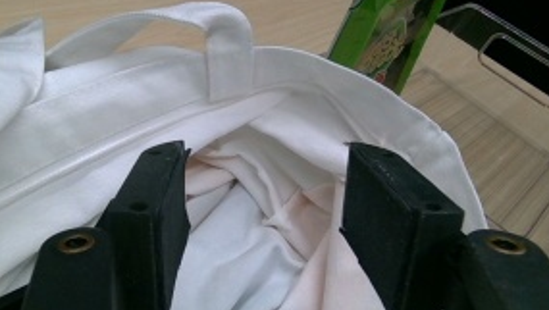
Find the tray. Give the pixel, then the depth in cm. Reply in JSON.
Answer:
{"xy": [524, 91], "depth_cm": 44.6}

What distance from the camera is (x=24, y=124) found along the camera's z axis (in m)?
0.162

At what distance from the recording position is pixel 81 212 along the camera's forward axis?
0.184 metres

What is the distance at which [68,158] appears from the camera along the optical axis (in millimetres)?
178

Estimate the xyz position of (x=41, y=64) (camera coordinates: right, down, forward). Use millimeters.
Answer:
(-110, -43, 190)

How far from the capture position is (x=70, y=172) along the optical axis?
0.179 meters

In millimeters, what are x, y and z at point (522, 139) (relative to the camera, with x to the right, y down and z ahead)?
(245, -15, 437)

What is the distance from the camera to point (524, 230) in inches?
13.50

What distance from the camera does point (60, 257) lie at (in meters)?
0.067

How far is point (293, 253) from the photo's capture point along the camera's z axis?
9.73 inches

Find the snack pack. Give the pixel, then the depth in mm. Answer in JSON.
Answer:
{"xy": [393, 14], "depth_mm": 252}

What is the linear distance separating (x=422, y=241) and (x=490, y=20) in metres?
0.404

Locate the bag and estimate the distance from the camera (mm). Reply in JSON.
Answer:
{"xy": [245, 197], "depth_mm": 258}

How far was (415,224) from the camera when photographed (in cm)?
8.1

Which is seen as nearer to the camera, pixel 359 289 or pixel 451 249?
pixel 451 249

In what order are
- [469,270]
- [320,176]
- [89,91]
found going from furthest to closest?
[320,176], [89,91], [469,270]

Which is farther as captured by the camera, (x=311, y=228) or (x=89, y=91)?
(x=311, y=228)

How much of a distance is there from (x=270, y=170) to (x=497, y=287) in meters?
0.197

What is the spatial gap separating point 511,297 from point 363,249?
0.137ft

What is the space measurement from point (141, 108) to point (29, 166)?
5.7cm
